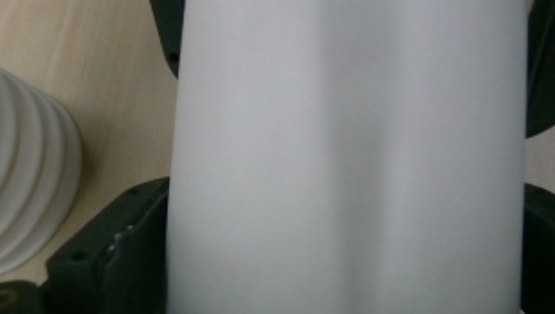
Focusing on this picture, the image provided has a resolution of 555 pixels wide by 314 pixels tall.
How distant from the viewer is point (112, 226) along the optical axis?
0.073m

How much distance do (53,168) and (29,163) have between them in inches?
0.45

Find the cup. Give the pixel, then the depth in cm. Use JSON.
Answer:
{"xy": [343, 174], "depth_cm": 5.7}

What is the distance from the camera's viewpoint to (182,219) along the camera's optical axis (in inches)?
2.80

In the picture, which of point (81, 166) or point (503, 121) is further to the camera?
point (81, 166)

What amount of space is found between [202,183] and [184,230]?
11mm

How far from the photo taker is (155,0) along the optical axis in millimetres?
89

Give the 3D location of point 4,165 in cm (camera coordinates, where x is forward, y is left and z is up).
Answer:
(13.9, 9.4, -0.3)

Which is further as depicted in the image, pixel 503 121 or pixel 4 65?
pixel 4 65

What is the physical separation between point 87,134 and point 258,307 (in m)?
0.150

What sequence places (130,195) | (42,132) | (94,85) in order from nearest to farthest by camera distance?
(130,195)
(42,132)
(94,85)

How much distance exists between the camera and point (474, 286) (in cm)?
6.1

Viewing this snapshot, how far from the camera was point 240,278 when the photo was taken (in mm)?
62

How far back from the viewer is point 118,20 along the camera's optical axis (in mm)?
197

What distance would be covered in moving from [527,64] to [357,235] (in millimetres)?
43

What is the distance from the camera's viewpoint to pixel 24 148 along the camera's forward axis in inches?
5.79

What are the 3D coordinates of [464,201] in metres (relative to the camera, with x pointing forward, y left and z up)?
(0.059, -0.029, -0.007)

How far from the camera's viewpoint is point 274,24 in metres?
0.058
